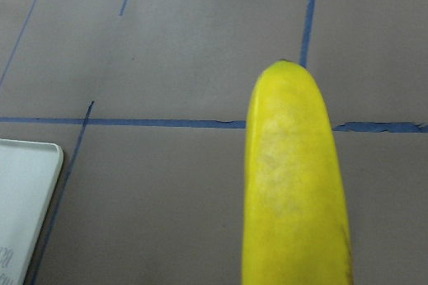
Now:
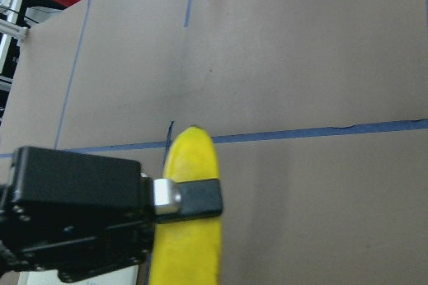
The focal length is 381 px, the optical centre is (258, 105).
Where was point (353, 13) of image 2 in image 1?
[251, 24]
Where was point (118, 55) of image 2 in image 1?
[59, 34]
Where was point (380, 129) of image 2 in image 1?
hidden
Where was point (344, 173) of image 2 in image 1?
[217, 161]
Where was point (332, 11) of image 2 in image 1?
[236, 19]
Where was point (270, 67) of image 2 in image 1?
[180, 62]
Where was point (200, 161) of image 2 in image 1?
moved
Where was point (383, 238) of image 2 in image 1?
[234, 218]
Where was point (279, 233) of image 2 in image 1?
[158, 209]
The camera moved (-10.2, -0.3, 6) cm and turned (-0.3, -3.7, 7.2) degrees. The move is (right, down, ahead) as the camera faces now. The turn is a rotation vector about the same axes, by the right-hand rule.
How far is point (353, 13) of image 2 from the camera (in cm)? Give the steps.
In image 1: (251, 24)
Lens distortion: small
Corrected for the turn = (251, 24) rotated by (0.3, 3.7, -7.2) degrees = (265, 22)
Shift in x = 265 - 353 = -88 px
Pixels from centre = 265 - 258 = 7 px
Depth = (focal length · move right - pixels from centre · move ahead) / shift = (381 · (-10.2) - 7 · 6) / (-88) = (-3886.2 - 42) / (-88) = -3928.2 / (-88) = 44.6 cm
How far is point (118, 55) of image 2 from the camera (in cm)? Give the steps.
In image 1: (59, 34)
Lens distortion: small
Corrected for the turn = (59, 34) rotated by (0.3, 3.7, -7.2) degrees = (82, 57)
Shift in x = 82 - 118 = -36 px
Pixels from centre = 82 - 258 = -176 px
Depth = (focal length · move right - pixels from centre · move ahead) / shift = (381 · (-10.2) - (-176) · 6) / (-36) = (-3886.2 - (-1056)) / (-36) = -2830.2 / (-36) = 78.6 cm
